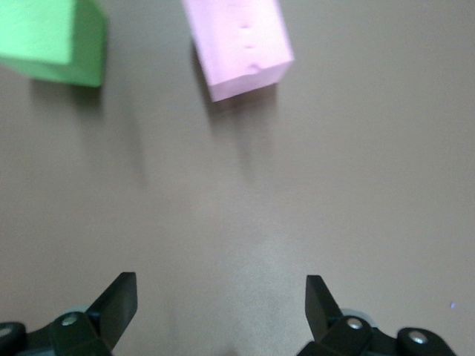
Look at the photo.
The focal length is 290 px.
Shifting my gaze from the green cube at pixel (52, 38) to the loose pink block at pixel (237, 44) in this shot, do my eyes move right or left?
right
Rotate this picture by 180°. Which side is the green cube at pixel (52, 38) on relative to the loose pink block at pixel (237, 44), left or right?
right
